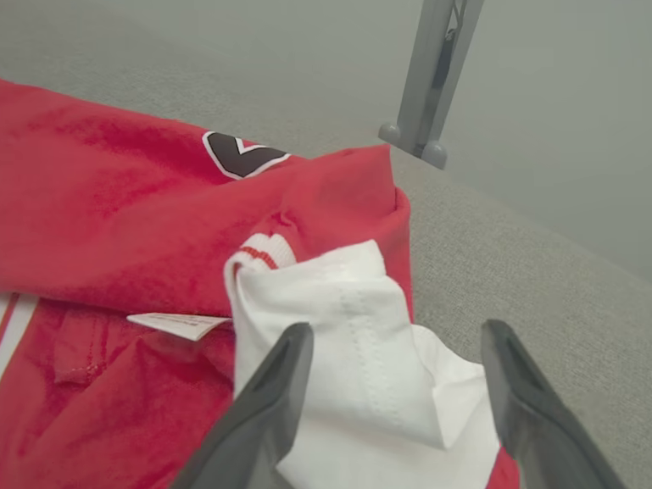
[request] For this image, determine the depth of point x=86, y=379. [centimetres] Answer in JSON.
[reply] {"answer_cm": 16.6}
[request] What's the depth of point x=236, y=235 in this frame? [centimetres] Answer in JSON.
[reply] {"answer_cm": 17.4}
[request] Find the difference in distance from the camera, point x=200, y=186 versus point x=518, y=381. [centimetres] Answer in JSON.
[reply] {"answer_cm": 16.3}
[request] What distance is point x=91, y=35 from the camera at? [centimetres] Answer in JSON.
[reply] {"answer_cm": 44.0}
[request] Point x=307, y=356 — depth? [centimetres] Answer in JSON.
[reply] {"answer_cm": 9.8}
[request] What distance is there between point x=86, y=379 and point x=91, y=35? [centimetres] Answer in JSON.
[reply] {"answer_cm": 38.5}
